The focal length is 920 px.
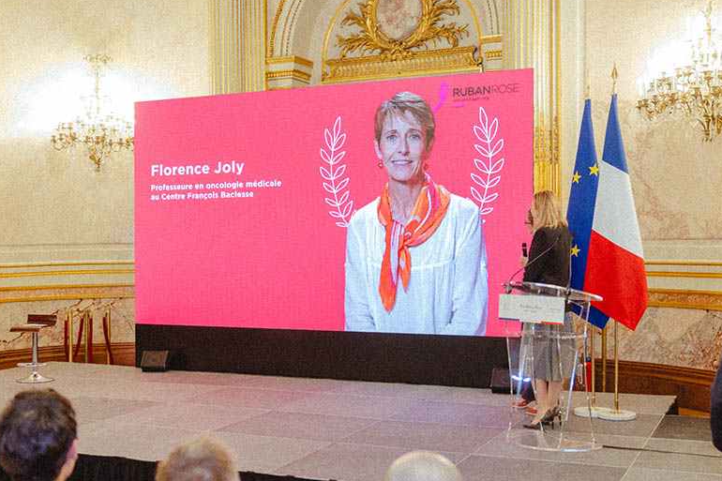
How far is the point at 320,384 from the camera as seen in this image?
7802 mm

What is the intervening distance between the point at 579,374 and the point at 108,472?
11.6ft

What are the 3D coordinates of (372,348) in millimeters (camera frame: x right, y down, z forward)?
(99, 932, 7949)

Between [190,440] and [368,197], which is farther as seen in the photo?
[368,197]

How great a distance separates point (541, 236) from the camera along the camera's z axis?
5.81 meters

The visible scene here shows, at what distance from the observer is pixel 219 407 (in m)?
6.74

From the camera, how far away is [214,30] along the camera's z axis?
10489 mm

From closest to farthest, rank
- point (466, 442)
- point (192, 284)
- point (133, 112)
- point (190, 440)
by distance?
point (190, 440) < point (466, 442) < point (192, 284) < point (133, 112)

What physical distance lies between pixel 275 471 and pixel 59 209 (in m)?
6.73

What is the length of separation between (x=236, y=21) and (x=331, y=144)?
301 centimetres

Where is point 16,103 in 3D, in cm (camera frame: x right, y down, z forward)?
(-390, -155, 1028)

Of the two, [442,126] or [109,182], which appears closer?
[442,126]

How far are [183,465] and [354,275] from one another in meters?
6.03

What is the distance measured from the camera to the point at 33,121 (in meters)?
10.5

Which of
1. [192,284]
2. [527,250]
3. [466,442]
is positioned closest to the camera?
[466,442]

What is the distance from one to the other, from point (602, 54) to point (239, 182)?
352 cm

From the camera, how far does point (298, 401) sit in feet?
22.9

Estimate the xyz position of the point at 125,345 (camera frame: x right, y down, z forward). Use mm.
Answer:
(-2798, 1244, 10738)

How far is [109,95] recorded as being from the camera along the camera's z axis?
420 inches

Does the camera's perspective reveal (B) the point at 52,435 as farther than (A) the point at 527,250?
No

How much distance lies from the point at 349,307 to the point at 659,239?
2876 millimetres

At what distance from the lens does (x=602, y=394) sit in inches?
289

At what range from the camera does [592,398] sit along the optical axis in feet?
20.1
